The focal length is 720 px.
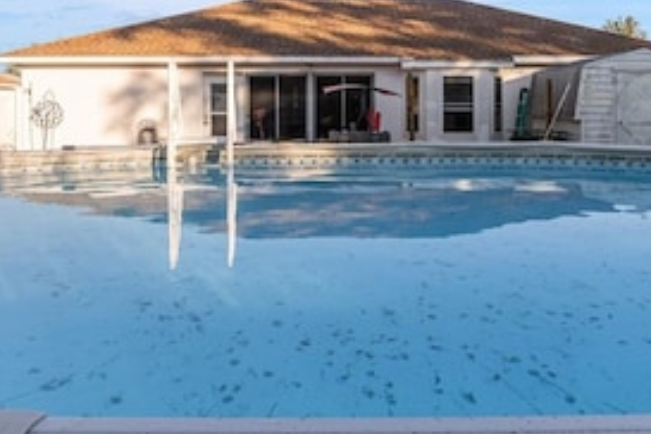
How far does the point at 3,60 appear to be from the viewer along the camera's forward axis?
18367mm

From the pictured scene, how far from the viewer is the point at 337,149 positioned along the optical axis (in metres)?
15.6

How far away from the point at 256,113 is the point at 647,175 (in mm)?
9929

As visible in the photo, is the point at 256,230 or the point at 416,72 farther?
the point at 416,72

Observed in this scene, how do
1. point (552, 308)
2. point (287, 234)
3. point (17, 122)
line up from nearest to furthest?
point (552, 308) < point (287, 234) < point (17, 122)

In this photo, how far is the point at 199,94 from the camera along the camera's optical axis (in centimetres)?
1921

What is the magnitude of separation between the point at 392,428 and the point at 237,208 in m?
9.61

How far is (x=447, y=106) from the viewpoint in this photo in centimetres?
1910

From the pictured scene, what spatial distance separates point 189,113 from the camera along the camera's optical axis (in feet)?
63.0

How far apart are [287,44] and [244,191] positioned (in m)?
7.81

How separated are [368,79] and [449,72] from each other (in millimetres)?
2202

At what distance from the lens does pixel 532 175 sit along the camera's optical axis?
15035 mm

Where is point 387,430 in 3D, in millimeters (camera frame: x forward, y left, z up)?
(1893, -150, -514)

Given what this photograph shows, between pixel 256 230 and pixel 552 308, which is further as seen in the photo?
pixel 256 230

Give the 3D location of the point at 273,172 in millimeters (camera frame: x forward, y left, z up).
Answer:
(15436, 1140, 1004)

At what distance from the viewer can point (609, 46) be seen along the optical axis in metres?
20.4

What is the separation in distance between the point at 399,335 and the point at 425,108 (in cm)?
1379

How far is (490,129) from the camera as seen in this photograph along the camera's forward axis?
19.2m

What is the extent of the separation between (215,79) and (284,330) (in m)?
14.3

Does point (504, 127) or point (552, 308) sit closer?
point (552, 308)

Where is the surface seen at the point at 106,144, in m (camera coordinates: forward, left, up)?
(19.00, 5.90, 2.00)

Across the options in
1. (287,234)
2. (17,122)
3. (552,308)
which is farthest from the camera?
(17,122)

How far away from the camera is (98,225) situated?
32.9 ft
